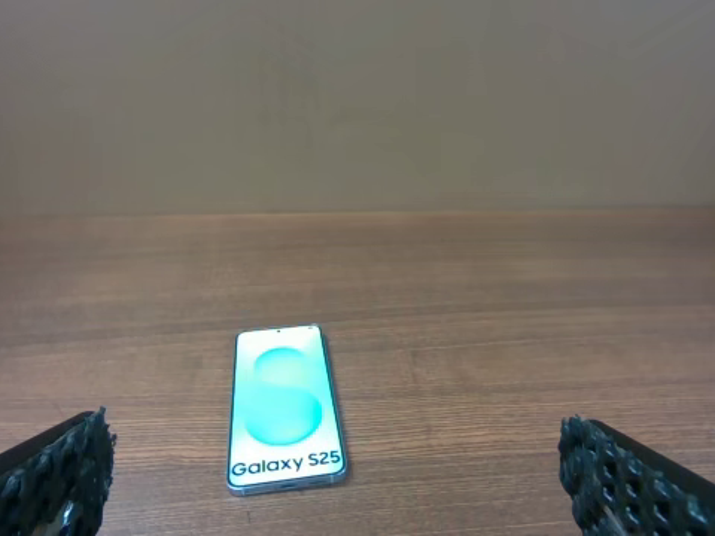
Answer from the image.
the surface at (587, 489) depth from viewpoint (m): 0.091
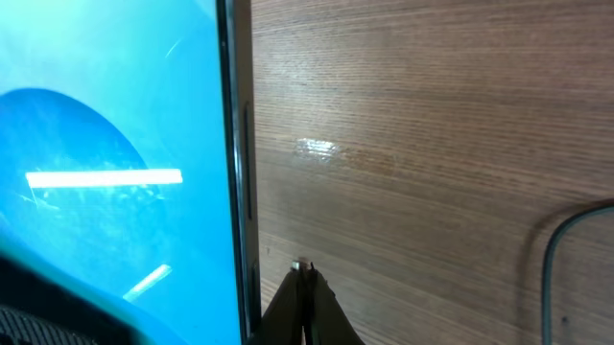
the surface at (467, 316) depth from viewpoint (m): 0.204
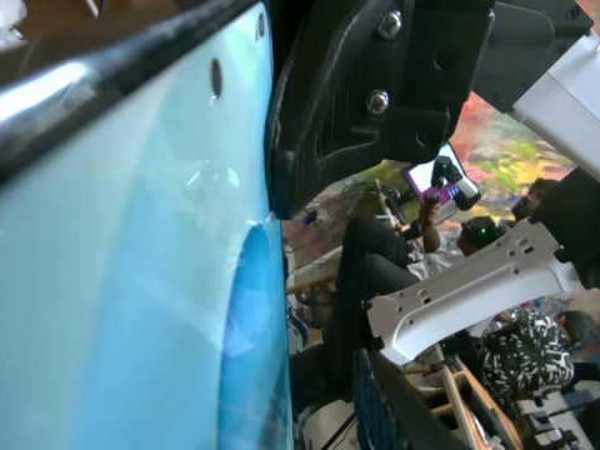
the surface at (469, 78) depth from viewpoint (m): 0.128
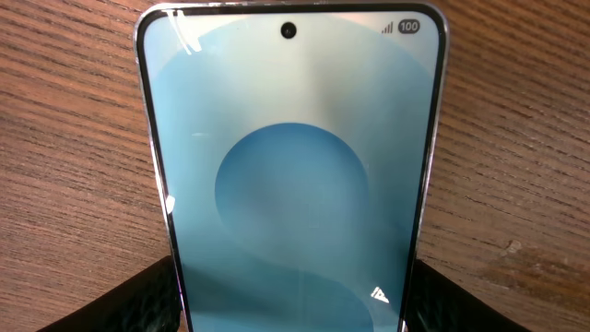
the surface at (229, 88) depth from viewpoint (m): 0.068
